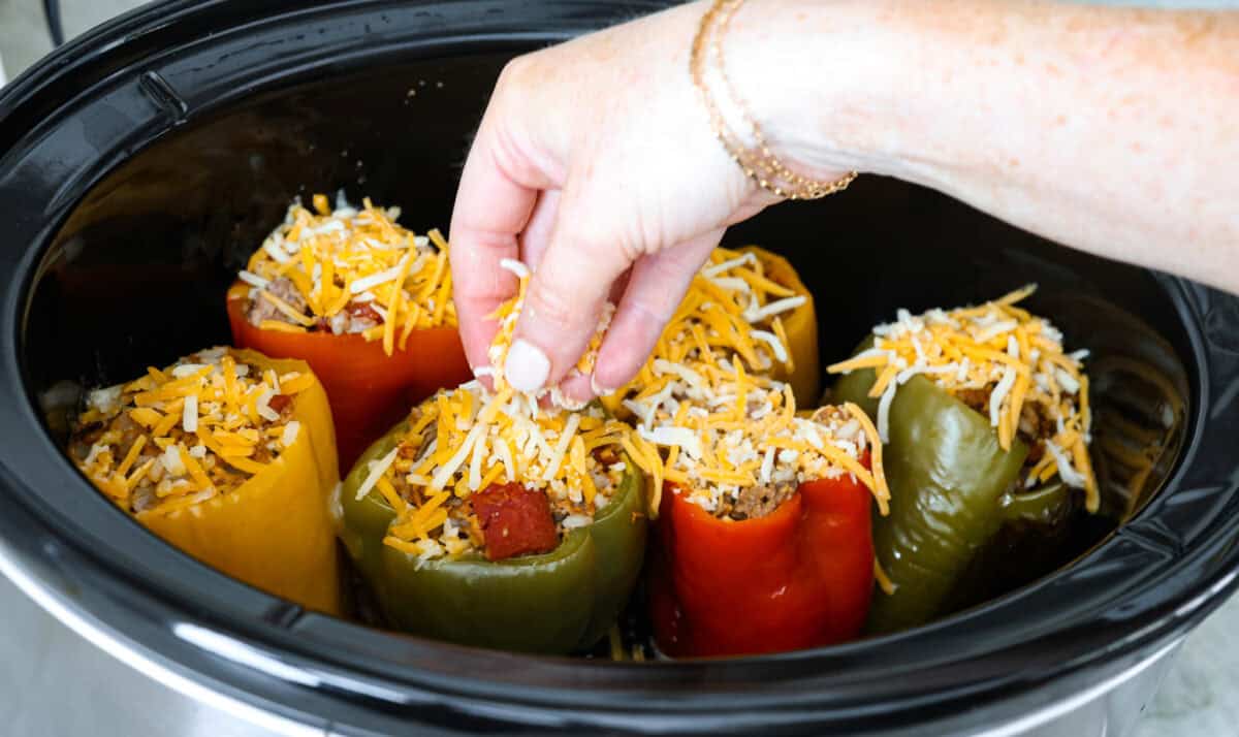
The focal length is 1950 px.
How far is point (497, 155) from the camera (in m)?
0.543
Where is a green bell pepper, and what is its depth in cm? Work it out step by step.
Location: (503, 586)
Endpoints: (354, 562), (632, 586)
Size in pixels = sqrt((632 - 354)**2 + (586 - 562)**2) = 279 px
Physical size ~ 7.9 cm
Depth = focal length * physical size / size in pixels = 1950 * 7.9 / 279 = 55.2 cm
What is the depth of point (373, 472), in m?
0.568
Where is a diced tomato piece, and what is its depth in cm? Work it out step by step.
Location: (514, 520)
Endpoints: (473, 495), (557, 546)
Size in pixels = sqrt((557 - 473)**2 + (546 - 495)**2) = 98 px
Physical size ~ 2.7 cm
Depth = focal length * physical size / size in pixels = 1950 * 2.7 / 98 = 53.7 cm
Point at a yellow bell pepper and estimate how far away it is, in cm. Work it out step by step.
Location: (271, 508)
Endpoints: (246, 582), (312, 374)
Size in pixels = sqrt((312 - 246)**2 + (582 - 374)**2) = 218 px
Physical size ~ 6.2 cm
Depth = focal length * physical size / size in pixels = 1950 * 6.2 / 218 = 55.5 cm
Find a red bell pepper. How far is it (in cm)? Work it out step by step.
Location: (359, 371)
Endpoints: (233, 339), (466, 380)
Size in pixels = sqrt((466 - 233)**2 + (380 - 339)**2) = 237 px
Physical size ~ 7.5 cm
Depth = focal length * physical size / size in pixels = 1950 * 7.5 / 237 = 61.7 cm
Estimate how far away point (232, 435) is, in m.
0.552
